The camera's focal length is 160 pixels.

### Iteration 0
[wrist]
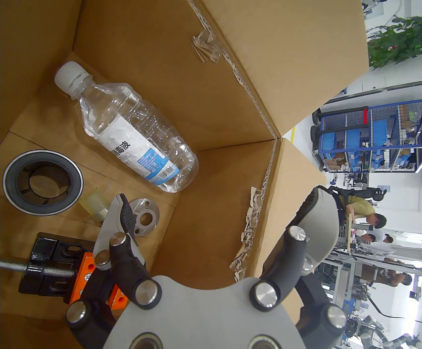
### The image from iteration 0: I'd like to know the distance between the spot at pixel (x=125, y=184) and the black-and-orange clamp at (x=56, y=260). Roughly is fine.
110 mm

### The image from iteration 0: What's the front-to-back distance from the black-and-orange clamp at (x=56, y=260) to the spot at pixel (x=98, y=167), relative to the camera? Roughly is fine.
41 mm


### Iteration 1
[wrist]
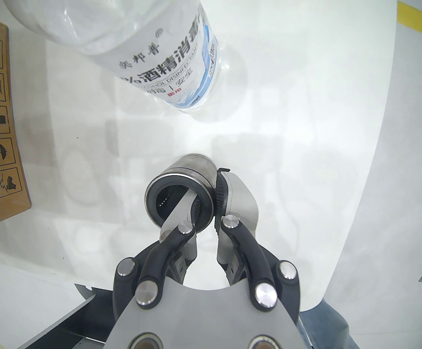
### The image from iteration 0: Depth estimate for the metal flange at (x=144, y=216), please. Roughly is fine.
243 mm

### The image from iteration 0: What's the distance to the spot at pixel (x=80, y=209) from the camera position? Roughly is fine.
198 mm


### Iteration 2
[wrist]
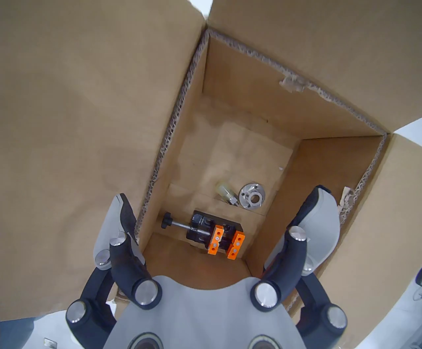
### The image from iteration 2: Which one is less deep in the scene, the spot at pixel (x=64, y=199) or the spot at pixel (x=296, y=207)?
The spot at pixel (x=64, y=199)

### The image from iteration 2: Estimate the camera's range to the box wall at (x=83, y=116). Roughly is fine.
108 mm


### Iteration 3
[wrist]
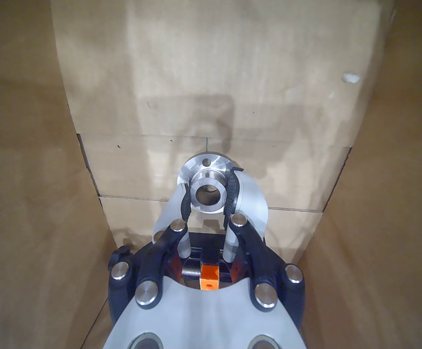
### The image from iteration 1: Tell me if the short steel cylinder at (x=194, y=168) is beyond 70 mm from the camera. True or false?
True

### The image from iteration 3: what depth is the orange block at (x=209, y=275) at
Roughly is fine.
133 mm

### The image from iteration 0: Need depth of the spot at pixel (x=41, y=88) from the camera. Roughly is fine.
164 mm

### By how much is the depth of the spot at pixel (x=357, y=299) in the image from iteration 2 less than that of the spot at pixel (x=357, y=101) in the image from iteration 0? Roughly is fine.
2410 mm

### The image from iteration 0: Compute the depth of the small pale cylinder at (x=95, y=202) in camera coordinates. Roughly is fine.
194 mm

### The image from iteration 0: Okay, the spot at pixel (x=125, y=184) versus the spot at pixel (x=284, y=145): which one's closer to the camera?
The spot at pixel (x=284, y=145)

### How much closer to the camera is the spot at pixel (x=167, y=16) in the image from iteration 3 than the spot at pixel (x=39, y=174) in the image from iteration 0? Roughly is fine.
80 mm

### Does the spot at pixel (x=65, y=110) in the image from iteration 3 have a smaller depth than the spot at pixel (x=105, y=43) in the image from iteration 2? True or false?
False

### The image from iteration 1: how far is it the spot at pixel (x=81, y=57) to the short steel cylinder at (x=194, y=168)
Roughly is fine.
179 mm

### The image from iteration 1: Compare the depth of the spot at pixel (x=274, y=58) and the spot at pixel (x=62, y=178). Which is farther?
The spot at pixel (x=62, y=178)

